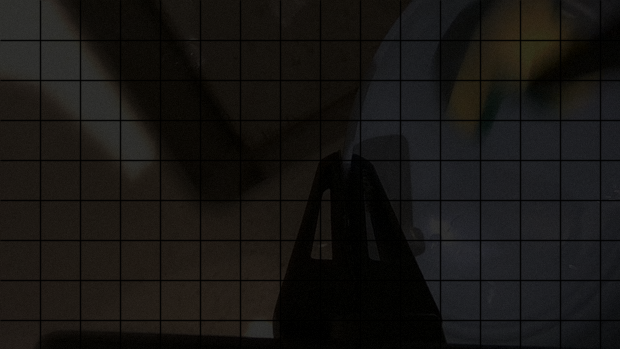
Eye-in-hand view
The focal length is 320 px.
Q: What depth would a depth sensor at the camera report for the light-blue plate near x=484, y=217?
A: 16.0cm
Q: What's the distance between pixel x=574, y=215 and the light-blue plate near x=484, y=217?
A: 5.4cm
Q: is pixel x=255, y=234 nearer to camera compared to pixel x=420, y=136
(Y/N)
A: N
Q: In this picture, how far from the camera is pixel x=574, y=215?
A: 16.7cm
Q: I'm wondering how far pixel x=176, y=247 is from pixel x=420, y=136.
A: 13.2cm
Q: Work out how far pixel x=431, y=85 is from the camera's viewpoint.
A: 13.5cm
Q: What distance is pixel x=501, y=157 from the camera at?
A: 15.6cm
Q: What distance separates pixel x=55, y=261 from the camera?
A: 15.4cm
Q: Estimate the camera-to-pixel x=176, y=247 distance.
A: 16.2cm
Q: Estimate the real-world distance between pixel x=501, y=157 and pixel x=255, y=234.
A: 13.2cm
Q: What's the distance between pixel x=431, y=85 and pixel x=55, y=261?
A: 19.7cm
